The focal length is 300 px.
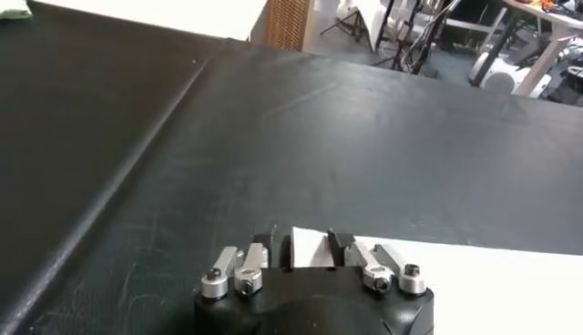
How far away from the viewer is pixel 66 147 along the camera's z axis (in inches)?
10.47

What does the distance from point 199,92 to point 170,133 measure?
8.9 centimetres

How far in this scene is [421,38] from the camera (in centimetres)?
215.1

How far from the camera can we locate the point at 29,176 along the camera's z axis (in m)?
0.236

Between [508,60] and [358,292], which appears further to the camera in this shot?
[508,60]

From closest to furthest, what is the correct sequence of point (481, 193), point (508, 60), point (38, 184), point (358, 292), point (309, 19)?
point (358, 292) → point (38, 184) → point (481, 193) → point (309, 19) → point (508, 60)

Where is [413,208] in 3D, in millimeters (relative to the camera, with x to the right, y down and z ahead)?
(114, 37, 280)

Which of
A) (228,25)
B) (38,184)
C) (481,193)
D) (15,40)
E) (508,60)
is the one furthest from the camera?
(508,60)

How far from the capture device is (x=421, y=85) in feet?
1.612

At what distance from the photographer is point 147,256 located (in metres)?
0.203

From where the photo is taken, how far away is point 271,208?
0.829ft

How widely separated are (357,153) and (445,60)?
3350 mm

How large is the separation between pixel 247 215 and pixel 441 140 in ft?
0.890

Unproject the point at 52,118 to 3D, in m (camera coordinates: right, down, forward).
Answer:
(-0.236, -0.049, 0.291)

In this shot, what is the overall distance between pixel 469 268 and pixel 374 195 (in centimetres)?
9.6

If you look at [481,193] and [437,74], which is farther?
[437,74]

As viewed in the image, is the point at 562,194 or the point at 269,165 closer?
the point at 269,165

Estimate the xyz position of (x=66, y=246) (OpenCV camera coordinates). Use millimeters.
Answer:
(-152, 52, 199)

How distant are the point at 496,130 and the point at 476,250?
0.258 m

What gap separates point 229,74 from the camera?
0.415 m

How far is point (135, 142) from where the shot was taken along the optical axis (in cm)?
28.5

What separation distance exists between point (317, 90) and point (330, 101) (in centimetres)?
3.1

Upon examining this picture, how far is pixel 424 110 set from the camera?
1.406 ft
